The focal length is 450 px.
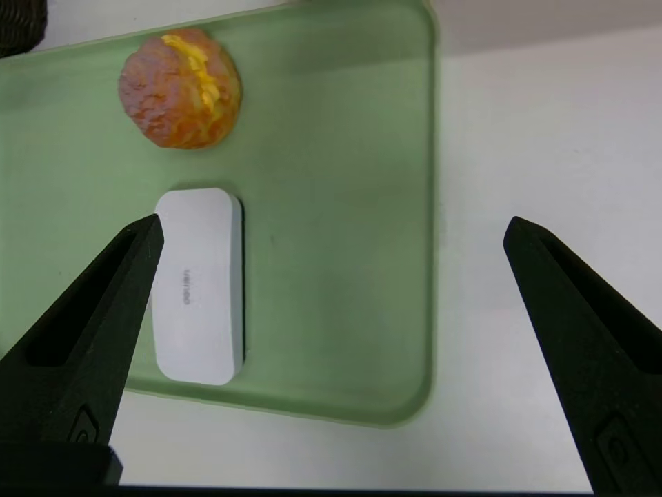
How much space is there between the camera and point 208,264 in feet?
0.925

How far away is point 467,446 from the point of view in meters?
0.276

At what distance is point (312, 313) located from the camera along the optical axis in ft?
0.977

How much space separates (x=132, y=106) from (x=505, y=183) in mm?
228

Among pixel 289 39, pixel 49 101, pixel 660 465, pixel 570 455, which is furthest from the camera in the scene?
pixel 49 101

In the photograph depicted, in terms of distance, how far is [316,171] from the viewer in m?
0.295

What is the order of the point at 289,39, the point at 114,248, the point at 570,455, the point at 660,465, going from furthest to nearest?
the point at 289,39
the point at 570,455
the point at 114,248
the point at 660,465

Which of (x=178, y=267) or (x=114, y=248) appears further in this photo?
(x=178, y=267)

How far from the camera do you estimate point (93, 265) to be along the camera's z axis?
9.0 cm

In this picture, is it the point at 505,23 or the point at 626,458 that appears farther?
the point at 505,23

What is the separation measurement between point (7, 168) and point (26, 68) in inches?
3.40

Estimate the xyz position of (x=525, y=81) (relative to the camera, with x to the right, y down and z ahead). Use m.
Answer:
(0.110, -0.095, 0.264)

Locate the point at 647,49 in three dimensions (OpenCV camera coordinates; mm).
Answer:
(166, -105, 249)

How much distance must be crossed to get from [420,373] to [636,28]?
0.732ft

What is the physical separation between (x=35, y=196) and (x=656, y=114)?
1.431 feet

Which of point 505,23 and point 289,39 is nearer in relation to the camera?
point 505,23

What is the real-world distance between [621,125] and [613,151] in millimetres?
14

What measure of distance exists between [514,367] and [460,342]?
3.2 centimetres

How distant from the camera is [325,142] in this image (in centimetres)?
29.3

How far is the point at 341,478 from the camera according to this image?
0.296 metres

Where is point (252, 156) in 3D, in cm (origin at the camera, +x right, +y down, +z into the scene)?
(-5.5, -6.4, 30.6)

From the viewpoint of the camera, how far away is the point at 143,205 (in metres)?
0.330

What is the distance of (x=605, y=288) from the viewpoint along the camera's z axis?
9.3 centimetres
